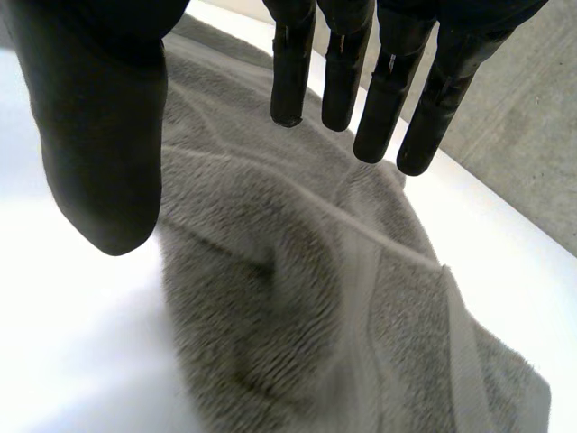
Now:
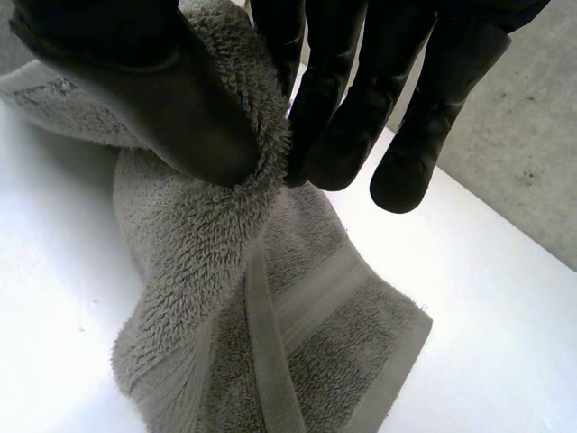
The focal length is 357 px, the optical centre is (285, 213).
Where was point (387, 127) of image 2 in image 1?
[439, 148]
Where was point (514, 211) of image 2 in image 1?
out of view
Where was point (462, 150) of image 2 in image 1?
[526, 177]
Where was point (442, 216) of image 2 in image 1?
[516, 250]
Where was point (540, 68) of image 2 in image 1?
out of view
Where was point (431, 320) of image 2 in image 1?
[548, 386]
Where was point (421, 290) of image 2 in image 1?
[524, 342]
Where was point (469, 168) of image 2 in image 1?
[533, 197]
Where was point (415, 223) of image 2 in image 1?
[494, 257]
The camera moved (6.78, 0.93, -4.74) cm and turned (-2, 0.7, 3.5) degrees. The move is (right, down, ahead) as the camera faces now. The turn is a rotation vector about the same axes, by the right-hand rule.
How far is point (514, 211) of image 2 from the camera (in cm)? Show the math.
Match in image 1: out of view, so can't triangulate
Depth ≈ 58.2 cm
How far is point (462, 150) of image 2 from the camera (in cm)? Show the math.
Match in image 1: (526, 177)
Lens distortion: small
Corrected for the turn = (526, 177) rotated by (2, -0.7, -3.5) degrees = (518, 150)
Shift in x = 518 - 462 = 56 px
Pixels from centre = 518 - 285 = 233 px
Depth = (focal length · move right - pixels from centre · move ahead) / shift = (357 · 6.78 - 233 · (-4.74)) / 56 = (2420.46 - (-1104.42)) / 56 = 3524.88 / 56 = 62.9 cm
